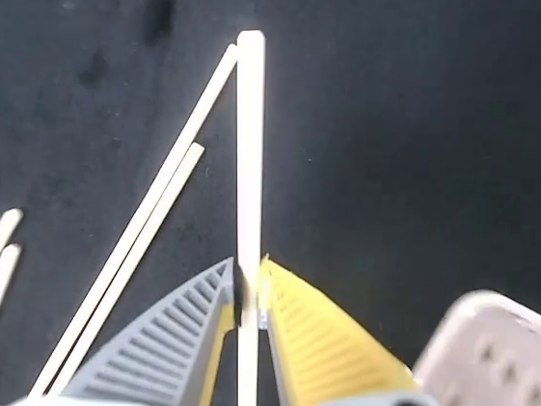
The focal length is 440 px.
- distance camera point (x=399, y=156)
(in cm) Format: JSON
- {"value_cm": 19.9}
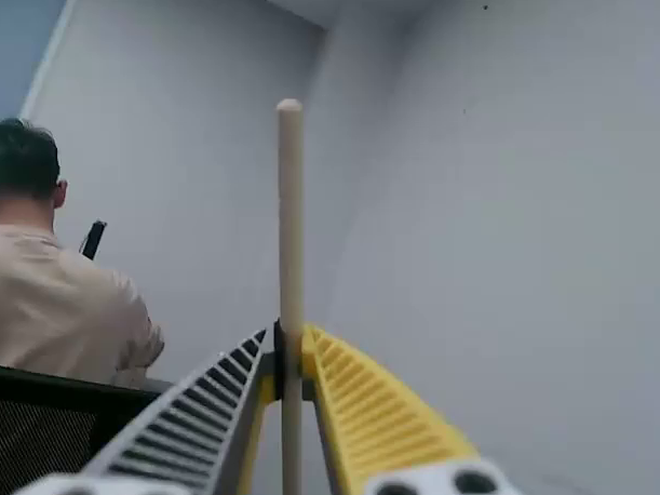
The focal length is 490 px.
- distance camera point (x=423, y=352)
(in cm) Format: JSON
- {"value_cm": 121.7}
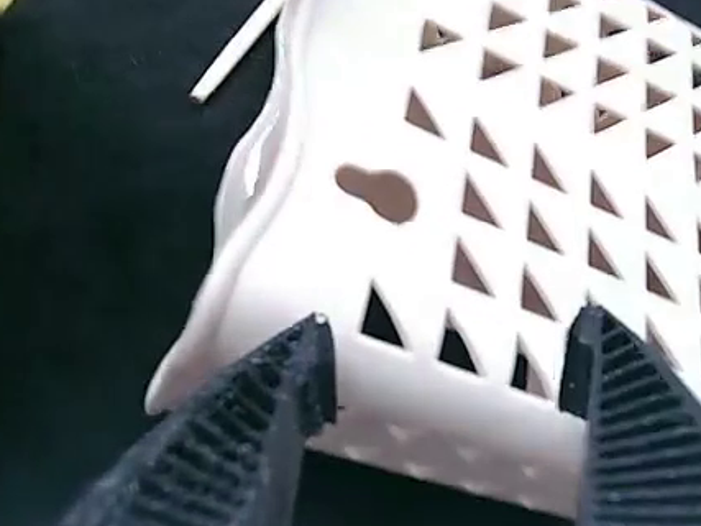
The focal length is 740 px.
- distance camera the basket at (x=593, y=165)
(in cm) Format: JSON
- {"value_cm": 19.7}
